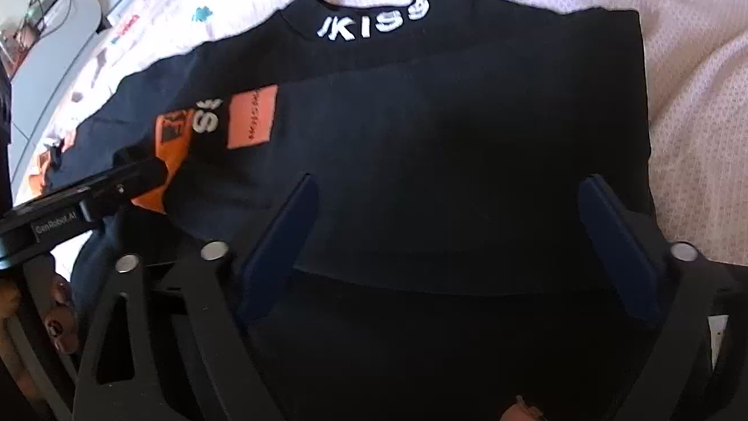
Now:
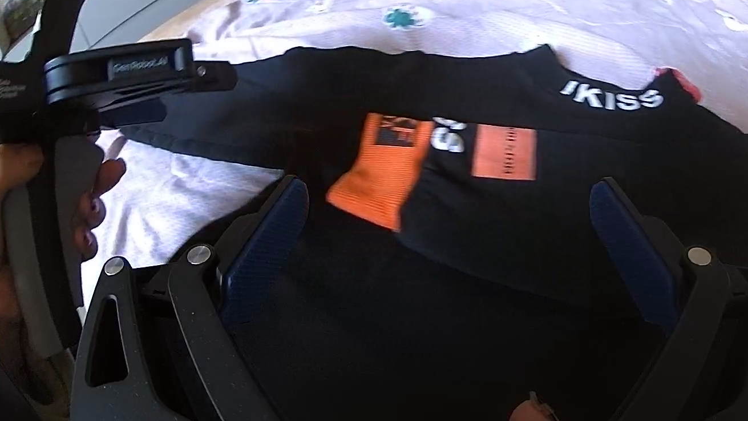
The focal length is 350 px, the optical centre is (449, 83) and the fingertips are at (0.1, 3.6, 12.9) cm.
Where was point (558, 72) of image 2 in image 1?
[317, 14]
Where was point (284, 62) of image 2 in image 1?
[119, 93]
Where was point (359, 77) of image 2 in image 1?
[166, 85]
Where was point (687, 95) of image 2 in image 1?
out of view
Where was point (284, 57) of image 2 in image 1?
[119, 89]
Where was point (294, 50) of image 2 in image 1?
[123, 80]
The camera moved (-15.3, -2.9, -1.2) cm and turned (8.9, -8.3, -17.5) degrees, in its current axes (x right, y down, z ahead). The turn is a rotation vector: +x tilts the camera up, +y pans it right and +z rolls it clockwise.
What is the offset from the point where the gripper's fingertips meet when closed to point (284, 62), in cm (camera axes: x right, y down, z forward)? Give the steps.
In image 1: (119, 93)
Lens distortion: too large to triangulate
Depth ≈ 32.0 cm
Right of the camera ≈ -16.4 cm
Down from the camera ≈ -2.1 cm
Offset = (right, down, depth) - fingertips = (-16.4, -2.1, 32.0) - (0.1, 3.6, 12.9) = (-16.5, -5.7, 19.1) cm
Between the fingers? no
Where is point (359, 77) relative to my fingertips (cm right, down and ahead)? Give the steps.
In image 1: (166, 85)
Lens distortion: too large to triangulate
Depth ≈ 30.4 cm
Right of the camera ≈ -8.0 cm
Down from the camera ≈ -0.5 cm
Offset = (right, down, depth) - fingertips = (-8.0, -0.5, 30.4) - (0.1, 3.6, 12.9) = (-8.1, -4.1, 17.5) cm
Between the fingers? no
